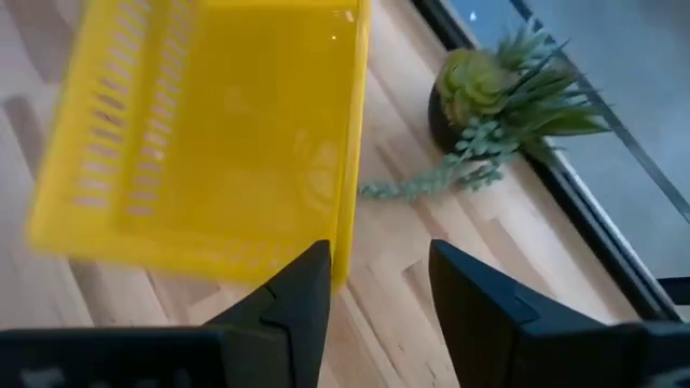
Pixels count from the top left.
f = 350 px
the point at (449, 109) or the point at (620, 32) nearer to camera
Of the two, the point at (449, 109) and the point at (620, 32), the one nearest the camera is the point at (449, 109).

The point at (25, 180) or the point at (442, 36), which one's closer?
Of the point at (442, 36) and the point at (25, 180), the shallower in depth is the point at (25, 180).

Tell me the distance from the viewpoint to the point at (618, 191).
From where the picture was taken, the point at (618, 191) is about 145.7 cm away.

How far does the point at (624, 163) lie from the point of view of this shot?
The range from the camera to the point at (624, 163) is 151.8 cm.

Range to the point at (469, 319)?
The image puts the point at (469, 319) at a depth of 7.8 cm.

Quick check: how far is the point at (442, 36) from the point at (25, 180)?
The Euclidean distance from the point at (442, 36) to the point at (25, 180) measures 43.3 cm.

